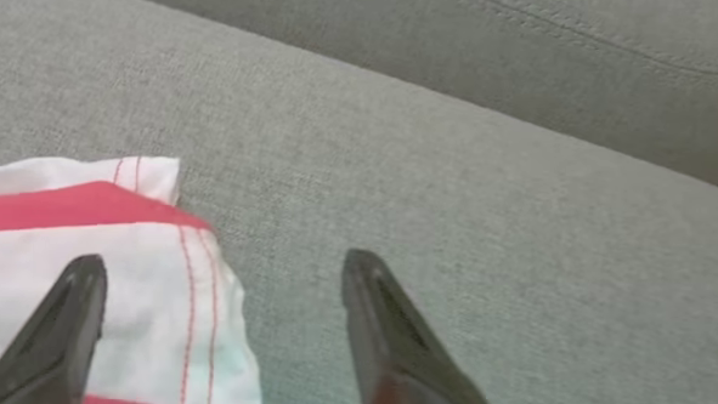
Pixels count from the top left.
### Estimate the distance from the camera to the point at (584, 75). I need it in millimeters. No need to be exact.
362 millimetres

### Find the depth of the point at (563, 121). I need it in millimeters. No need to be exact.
372 millimetres

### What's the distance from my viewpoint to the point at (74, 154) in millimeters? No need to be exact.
168 millimetres

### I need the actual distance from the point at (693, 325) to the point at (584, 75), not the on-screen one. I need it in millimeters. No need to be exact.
180 millimetres

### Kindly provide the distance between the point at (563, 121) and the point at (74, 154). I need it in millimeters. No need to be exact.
284 millimetres

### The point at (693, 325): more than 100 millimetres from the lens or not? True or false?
true

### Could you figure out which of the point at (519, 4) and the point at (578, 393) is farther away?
the point at (519, 4)

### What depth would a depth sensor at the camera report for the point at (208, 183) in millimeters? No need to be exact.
180 millimetres

